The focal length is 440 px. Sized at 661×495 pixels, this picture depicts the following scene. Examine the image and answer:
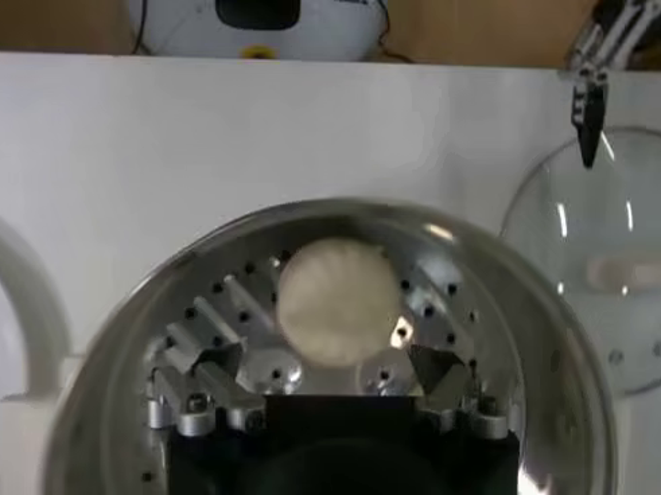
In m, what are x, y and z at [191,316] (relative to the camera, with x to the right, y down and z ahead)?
(-0.086, 0.043, 0.266)

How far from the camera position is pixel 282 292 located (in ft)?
0.823

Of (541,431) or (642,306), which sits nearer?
(541,431)

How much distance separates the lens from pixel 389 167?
1.458 feet

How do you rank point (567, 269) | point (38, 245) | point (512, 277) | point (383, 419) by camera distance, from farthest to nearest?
point (567, 269)
point (38, 245)
point (512, 277)
point (383, 419)

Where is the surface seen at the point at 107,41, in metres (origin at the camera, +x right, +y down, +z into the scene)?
(-0.507, -0.467, 0.966)

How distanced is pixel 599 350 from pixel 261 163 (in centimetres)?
41.6

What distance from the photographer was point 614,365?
1.625ft

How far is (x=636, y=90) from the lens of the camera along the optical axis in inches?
19.32

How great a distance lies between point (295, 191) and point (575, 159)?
0.300 meters

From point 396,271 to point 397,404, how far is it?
13.8 centimetres

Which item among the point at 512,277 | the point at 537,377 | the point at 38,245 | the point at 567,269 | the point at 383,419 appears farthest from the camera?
the point at 567,269

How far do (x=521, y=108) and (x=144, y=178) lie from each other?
1.266 ft

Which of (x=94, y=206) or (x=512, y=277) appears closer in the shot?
(x=512, y=277)

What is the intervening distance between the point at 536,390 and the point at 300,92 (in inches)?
12.61

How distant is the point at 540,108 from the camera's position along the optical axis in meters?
0.474

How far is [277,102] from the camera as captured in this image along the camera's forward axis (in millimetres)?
420

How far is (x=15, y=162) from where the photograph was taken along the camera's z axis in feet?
1.227

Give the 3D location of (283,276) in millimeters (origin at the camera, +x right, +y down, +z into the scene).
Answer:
(-28, 17, 260)

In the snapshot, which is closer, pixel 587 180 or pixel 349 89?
pixel 349 89

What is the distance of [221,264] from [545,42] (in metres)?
1.318

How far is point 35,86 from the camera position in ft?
1.226

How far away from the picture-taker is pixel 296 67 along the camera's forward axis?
42.2 cm
